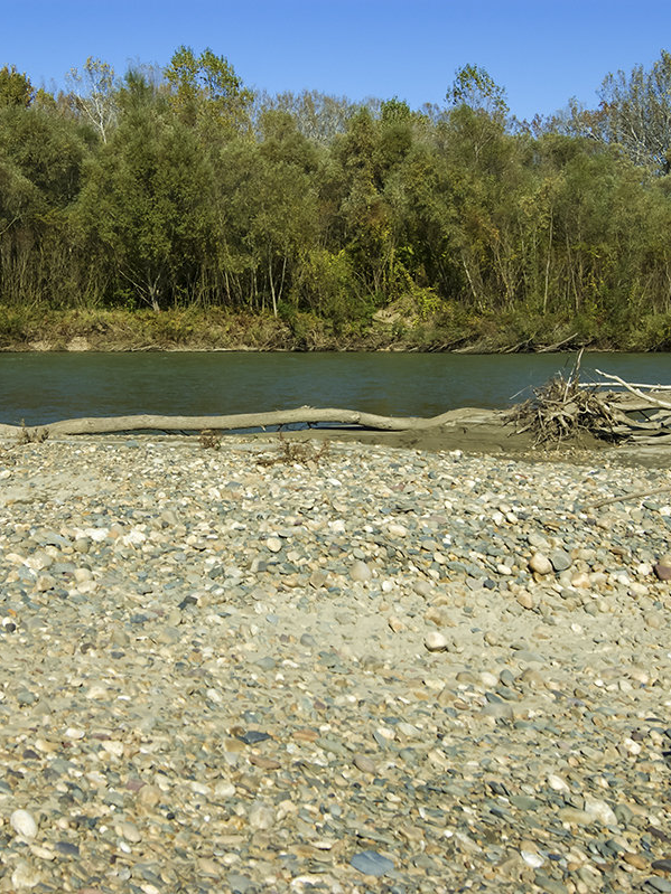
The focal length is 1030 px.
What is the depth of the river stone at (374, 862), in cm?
480.9
